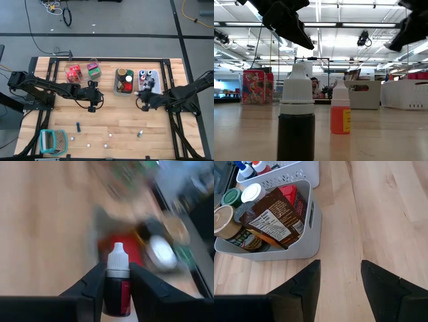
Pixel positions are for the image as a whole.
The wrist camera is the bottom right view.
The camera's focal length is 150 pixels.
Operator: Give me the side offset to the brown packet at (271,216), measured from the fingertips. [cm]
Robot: Something like 11 cm to the left.
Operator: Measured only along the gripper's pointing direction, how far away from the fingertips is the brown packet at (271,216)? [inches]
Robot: Roughly 6 in ahead of the tips.
